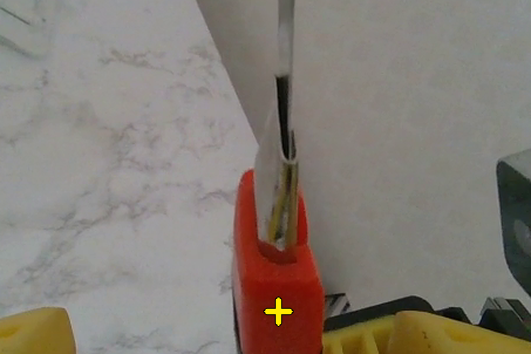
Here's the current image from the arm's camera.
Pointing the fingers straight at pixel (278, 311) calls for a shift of 1 centimeter right and 2 centimeters up.
